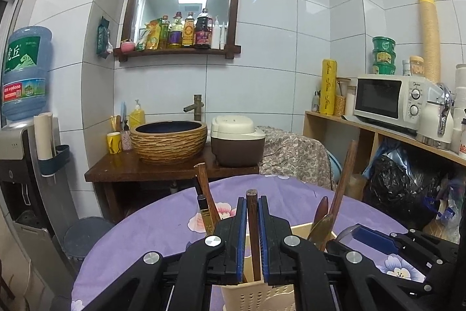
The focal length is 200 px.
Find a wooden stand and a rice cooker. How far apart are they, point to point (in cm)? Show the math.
Wooden stand: pixel (138, 169), depth ≈ 73.7 cm
Rice cooker: pixel (236, 145), depth ≈ 77.0 cm
Difference in the image plane ≈ 42.6 cm
Depth difference = 77.0 - 73.7 = 3.3 cm
Straight-line distance = √(difference in the image plane² + depth difference²) = √(42.6² + 3.3²) = 42.7 cm
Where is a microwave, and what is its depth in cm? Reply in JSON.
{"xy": [387, 101], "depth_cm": 78.8}
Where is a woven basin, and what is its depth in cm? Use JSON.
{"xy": [169, 140], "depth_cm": 74.5}
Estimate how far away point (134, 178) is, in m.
0.707
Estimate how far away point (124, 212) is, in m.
0.802
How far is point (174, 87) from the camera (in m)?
1.075
